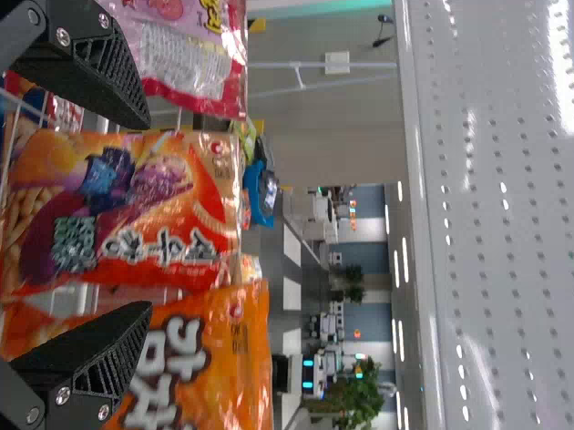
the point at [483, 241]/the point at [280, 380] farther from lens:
the point at [280, 380]
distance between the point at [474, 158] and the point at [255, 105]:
158.2 centimetres
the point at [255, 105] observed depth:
179.8 centimetres
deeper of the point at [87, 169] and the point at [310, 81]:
the point at [310, 81]
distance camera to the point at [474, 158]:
33.4 centimetres
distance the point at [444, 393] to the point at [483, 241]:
13.5 centimetres
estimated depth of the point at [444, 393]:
29.7 centimetres
